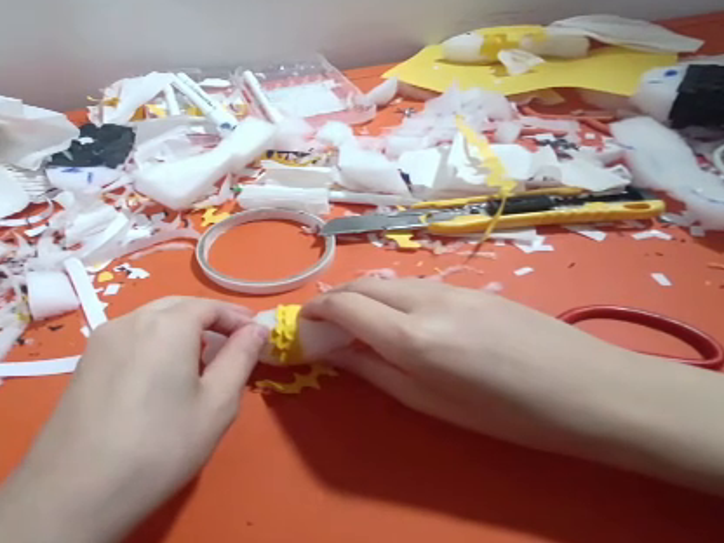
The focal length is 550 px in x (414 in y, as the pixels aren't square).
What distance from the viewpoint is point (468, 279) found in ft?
1.05

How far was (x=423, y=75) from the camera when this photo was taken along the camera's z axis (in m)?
0.50

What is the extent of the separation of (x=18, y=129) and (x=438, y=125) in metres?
0.34

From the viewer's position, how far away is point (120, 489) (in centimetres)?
15.3

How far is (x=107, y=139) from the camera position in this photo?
15.76 inches

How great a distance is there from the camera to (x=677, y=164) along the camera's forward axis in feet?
1.19

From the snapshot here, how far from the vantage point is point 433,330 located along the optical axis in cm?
19.8

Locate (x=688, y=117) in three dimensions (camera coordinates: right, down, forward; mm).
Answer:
(206, -135, 398)

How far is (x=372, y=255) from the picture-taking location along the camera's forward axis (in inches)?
13.14

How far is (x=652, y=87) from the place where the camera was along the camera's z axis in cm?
40.3

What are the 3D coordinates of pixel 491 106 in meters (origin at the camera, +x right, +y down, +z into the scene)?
(0.099, -0.173, 0.444)

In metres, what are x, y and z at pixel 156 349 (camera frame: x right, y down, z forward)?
(-0.068, 0.034, 0.178)

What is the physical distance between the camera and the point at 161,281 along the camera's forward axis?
0.32 m
